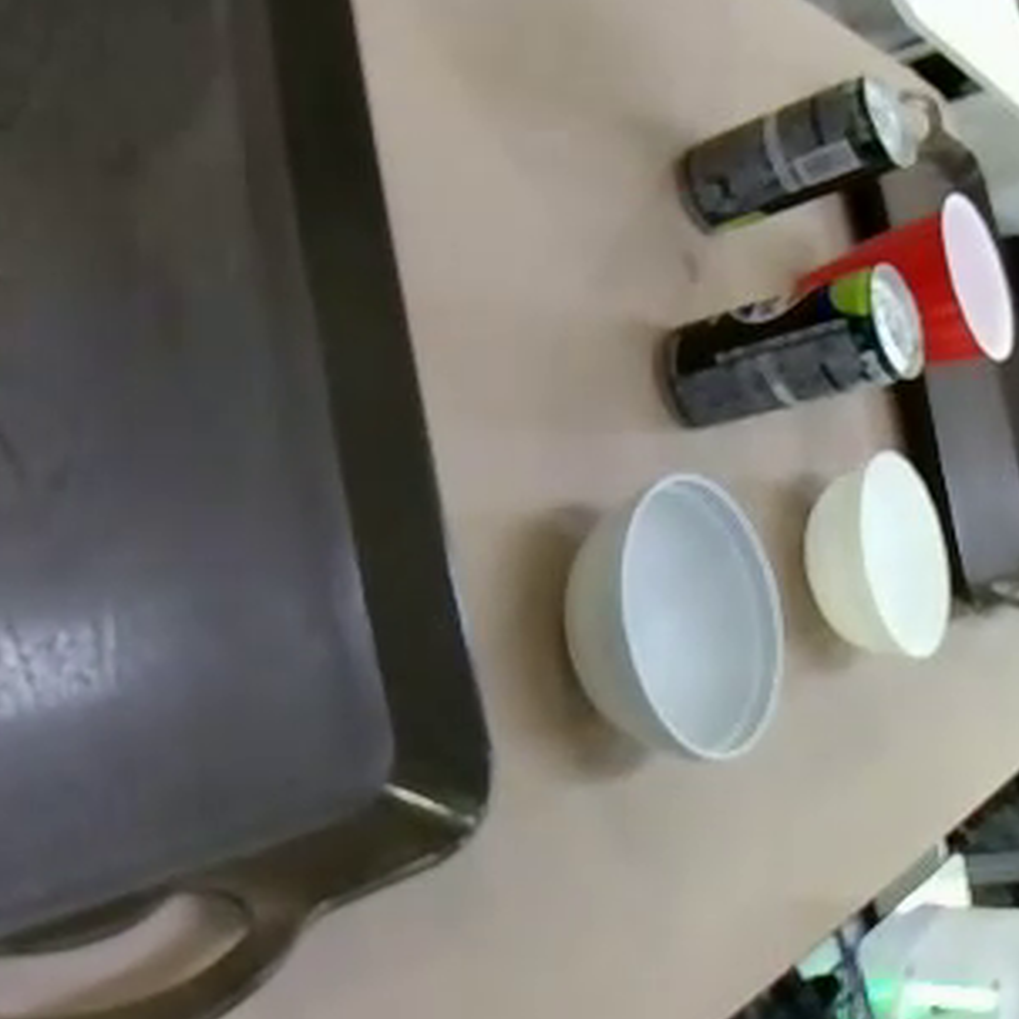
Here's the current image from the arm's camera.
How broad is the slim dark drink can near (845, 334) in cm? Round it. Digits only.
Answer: 4
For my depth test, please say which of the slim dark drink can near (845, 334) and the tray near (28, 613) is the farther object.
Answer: slim dark drink can
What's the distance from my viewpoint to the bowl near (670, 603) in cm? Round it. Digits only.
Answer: 52
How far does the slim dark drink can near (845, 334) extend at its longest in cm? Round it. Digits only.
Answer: 12
